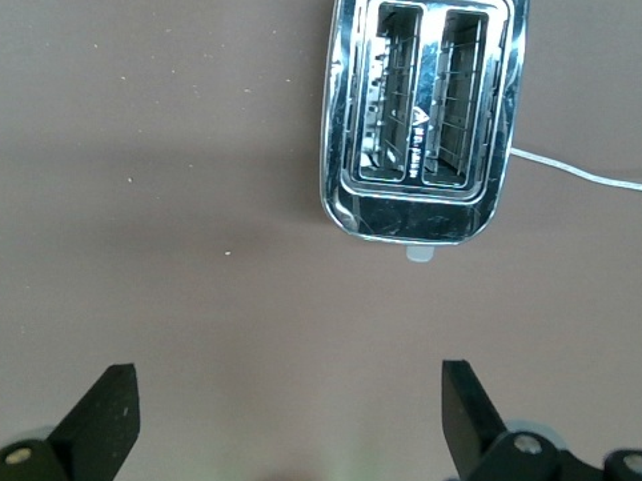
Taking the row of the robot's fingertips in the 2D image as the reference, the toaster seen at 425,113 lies above it.
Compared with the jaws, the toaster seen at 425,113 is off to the right.
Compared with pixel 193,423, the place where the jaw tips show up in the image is higher.
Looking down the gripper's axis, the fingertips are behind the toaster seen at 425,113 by 0.264 meters.
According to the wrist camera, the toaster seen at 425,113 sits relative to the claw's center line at 0.086 meters up.
